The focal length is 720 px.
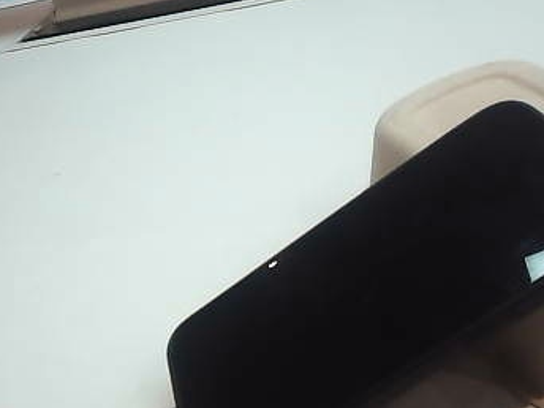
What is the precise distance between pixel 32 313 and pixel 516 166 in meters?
0.241

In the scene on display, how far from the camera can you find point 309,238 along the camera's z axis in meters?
0.272

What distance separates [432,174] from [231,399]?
0.106 meters

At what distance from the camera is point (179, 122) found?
0.497 meters

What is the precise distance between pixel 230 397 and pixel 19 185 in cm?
29.5

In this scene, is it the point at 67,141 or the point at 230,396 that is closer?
the point at 230,396

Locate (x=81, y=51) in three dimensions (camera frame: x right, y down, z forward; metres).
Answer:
(-0.179, -0.143, 0.678)

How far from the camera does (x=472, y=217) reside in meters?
0.238

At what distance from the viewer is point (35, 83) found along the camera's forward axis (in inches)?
25.25

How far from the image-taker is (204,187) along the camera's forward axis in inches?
16.32

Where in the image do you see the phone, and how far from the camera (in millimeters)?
[408,294], 231 millimeters

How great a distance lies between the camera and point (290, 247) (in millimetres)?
275

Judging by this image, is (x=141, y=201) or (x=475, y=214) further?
(x=141, y=201)

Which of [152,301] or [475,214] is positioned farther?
[152,301]

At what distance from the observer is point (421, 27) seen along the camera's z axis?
0.517 m

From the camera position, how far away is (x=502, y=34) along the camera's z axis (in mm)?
476

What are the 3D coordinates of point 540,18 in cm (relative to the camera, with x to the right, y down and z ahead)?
(17.3, -12.0, 47.9)

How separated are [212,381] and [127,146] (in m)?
0.268
